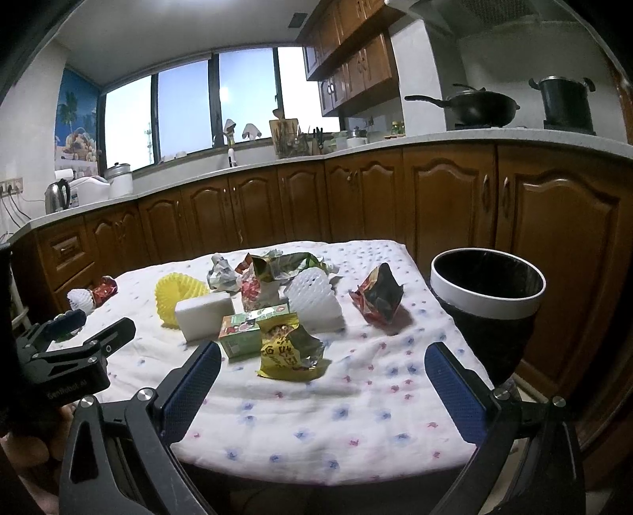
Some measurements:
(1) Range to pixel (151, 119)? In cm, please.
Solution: That's 161.6 centimeters.
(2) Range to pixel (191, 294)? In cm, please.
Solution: That's 32.2 centimeters.
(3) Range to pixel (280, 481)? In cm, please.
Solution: That's 12.4 centimeters.
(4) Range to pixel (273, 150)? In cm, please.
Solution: That's 197.7 centimeters.
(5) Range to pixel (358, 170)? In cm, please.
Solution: That's 127.0 centimeters.
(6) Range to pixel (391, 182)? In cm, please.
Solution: That's 102.7 centimeters.
